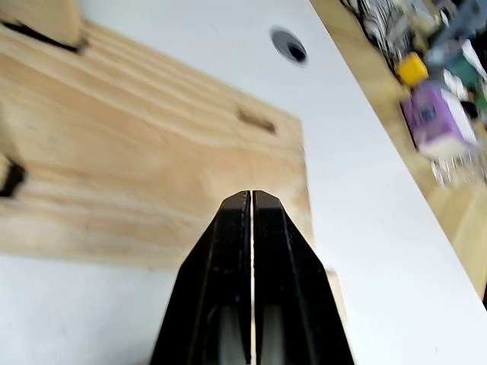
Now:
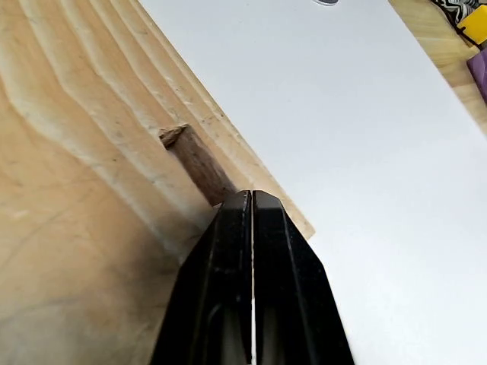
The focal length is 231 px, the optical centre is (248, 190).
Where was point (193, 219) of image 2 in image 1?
hidden
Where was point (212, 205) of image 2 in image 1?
hidden
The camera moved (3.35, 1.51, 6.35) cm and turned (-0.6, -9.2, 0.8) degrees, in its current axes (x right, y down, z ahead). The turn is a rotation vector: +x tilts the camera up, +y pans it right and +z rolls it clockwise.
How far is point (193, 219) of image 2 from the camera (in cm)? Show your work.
Same point in image 1: hidden, so can't triangulate
Depth by eye ≈ 9.9 cm
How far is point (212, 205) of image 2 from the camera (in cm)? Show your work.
Same point in image 1: hidden, so can't triangulate
Depth by eye ≈ 10.7 cm
